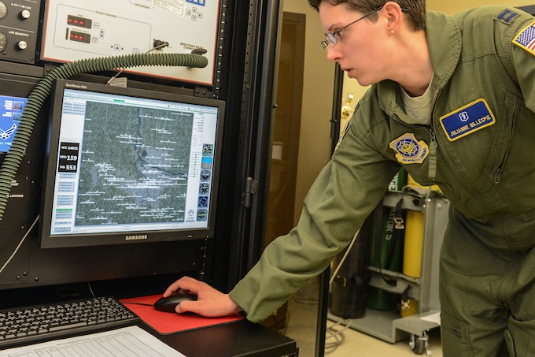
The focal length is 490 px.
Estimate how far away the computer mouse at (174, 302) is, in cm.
114.1
